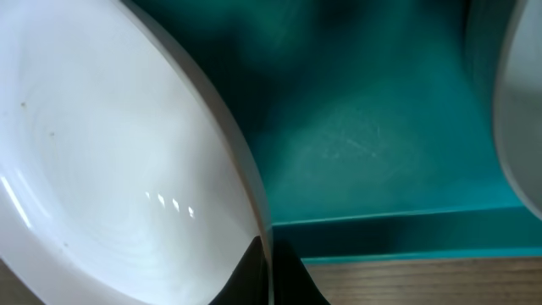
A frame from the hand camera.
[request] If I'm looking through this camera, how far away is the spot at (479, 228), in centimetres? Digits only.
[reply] 12.4
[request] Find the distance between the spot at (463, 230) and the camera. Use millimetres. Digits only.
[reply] 126
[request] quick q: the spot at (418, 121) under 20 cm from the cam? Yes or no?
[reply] yes
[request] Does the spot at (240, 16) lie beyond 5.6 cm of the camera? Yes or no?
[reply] yes
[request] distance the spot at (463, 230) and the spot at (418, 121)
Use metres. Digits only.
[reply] 0.058
